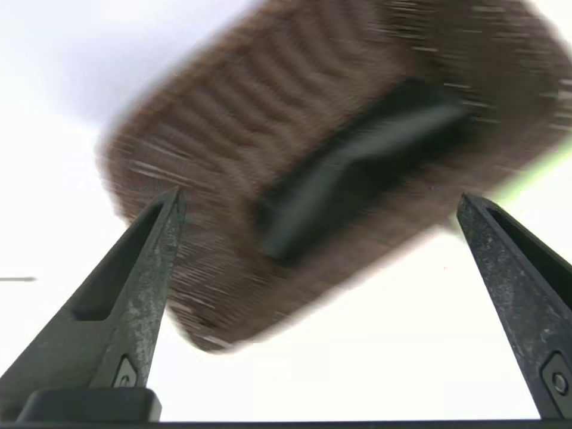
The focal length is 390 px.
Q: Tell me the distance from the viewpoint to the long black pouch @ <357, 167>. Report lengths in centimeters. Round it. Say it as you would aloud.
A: thirty centimetres
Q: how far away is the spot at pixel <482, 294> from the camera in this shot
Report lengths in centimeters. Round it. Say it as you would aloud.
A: thirty centimetres
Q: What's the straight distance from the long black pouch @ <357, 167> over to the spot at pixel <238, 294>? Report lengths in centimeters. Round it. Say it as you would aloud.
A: fourteen centimetres
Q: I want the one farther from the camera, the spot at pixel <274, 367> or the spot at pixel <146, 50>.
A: the spot at pixel <274, 367>
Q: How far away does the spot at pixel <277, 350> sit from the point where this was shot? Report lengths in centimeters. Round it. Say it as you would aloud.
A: thirty-four centimetres
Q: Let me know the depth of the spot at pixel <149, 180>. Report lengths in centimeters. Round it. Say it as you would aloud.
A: thirty-three centimetres
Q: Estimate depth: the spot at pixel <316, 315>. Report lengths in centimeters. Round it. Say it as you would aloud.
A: thirty-four centimetres
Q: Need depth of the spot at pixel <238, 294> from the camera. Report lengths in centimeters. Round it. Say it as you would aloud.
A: thirty-one centimetres
